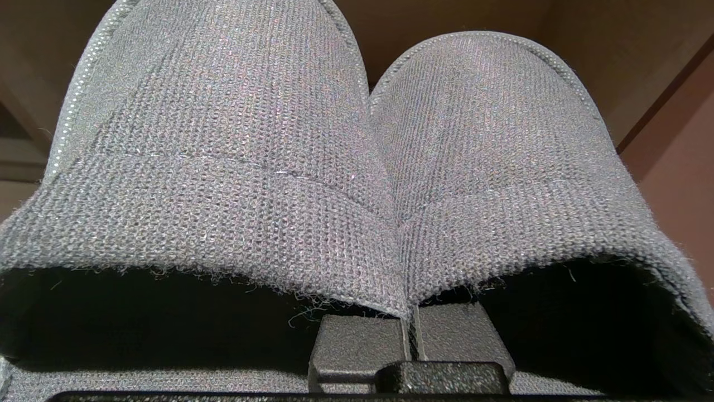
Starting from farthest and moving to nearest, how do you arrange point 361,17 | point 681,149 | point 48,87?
point 361,17, point 48,87, point 681,149

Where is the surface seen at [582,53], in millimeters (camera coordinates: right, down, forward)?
(517, -338, 817)

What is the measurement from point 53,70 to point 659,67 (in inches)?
45.92

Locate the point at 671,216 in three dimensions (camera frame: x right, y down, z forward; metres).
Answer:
(0.512, 0.026, 0.579)

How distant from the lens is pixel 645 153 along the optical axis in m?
0.635

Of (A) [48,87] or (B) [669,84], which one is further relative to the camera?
(A) [48,87]

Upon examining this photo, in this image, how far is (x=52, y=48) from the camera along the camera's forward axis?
29.35 inches

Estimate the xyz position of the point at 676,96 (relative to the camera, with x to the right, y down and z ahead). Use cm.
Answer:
(52.2, -17.1, 58.0)

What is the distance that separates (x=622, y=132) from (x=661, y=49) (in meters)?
0.146

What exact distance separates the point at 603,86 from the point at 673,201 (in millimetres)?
290

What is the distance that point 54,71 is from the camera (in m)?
0.756

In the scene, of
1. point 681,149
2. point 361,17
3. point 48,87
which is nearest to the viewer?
point 681,149

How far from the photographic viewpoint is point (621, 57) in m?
0.690

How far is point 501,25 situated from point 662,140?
0.579 metres

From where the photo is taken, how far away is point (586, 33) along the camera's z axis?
0.808 metres

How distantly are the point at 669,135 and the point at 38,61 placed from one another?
118.1 centimetres

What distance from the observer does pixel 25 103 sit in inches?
27.61

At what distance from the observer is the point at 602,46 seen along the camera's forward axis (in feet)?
2.454

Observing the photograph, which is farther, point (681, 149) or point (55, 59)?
point (55, 59)

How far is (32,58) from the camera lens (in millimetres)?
705

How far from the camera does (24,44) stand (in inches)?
27.12

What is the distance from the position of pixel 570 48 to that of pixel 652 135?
1.172 ft
